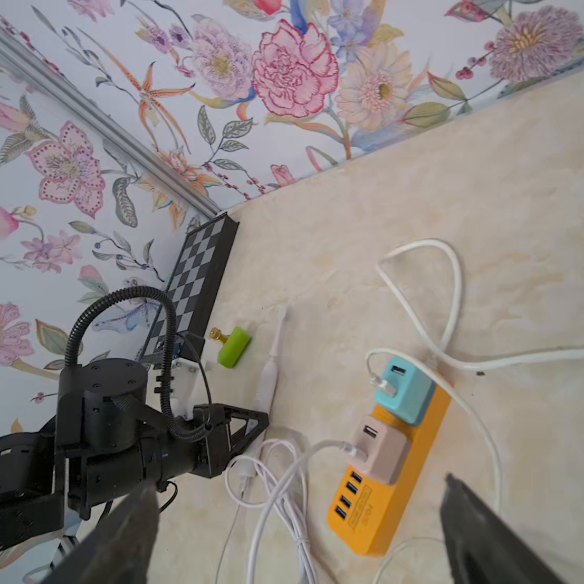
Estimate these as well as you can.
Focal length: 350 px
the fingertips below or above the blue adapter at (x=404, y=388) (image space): below
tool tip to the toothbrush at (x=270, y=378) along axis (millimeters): 340
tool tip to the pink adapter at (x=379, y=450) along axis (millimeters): 138
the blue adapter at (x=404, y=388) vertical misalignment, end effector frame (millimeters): 97 down
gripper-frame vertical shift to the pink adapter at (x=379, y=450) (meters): 0.132 down
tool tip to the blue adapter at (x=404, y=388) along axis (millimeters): 166
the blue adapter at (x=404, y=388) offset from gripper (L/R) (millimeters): 83 to the right
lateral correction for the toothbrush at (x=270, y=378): left
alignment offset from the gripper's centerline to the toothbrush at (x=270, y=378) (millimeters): 45 to the left, 222 down
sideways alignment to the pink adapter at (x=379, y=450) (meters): 0.061 to the right
